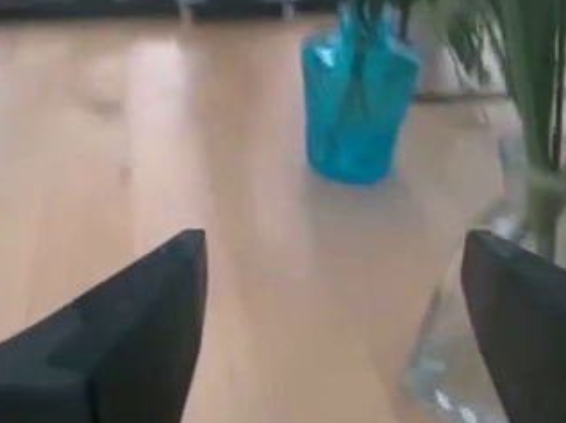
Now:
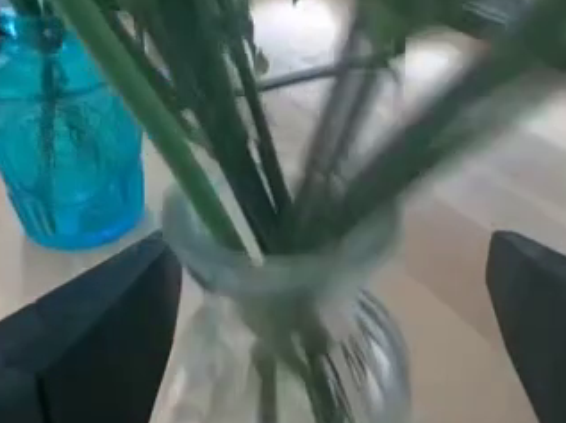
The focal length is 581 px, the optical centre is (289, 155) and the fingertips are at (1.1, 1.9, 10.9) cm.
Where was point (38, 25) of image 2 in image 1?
[362, 27]
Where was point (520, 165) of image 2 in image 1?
out of view
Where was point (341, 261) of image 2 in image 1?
out of view
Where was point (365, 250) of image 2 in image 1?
out of view
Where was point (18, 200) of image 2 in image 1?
[314, 139]
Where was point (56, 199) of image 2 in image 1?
[341, 143]
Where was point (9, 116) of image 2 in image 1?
[332, 83]
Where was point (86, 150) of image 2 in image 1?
[366, 118]
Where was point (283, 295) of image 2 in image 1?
[553, 191]
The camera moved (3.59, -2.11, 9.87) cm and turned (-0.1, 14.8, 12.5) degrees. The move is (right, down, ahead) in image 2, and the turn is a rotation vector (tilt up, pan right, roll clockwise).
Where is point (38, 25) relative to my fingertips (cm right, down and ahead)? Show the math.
In image 1: (362, 27)
Lens distortion: small
Corrected for the turn = (362, 27) rotated by (0.1, -14.8, -12.5) degrees = (182, 29)
Disparity in x = 182 - 38 = 144 px
Pixels from centre = 182 - 289 = -107 px
Depth = (focal length * move right - pixels from centre * move ahead) / disparity = (581 * 3.59 - (-107) * 9.87) / 144 = (2085.79 - (-1056.09)) / 144 = 3141.88 / 144 = 21.8 cm
Right of the camera = (x - centre x) * depth / focal length = (38 - 289) * 21.8 / 581 = -9.4 cm
Down from the camera = (y - centre y) * depth / focal length = (25 - 155) * 21.8 / 581 = -4.9 cm
Offset = (right, down, depth) - fingertips = (-9.4, -4.9, 21.8) - (1.1, 1.9, 10.9) = (-10.5, -6.8, 10.9) cm
Between the fingers? no
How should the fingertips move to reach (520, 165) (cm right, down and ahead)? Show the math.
In image 1: out of view, so can't triangulate
Depth ~ 30.5 cm
Right of the camera = (x - centre x) * depth / focal length = (520 - 289) * 30.5 / 581 = 12.1 cm
Down from the camera = (y - centre y) * depth / focal length = (165 - 155) * 30.5 / 581 = 0.5 cm
Offset = (right, down, depth) - fingertips = (12.1, 0.5, 30.5) - (1.1, 1.9, 10.9) = (11.0, -1.4, 19.6) cm
Between the fingers? no
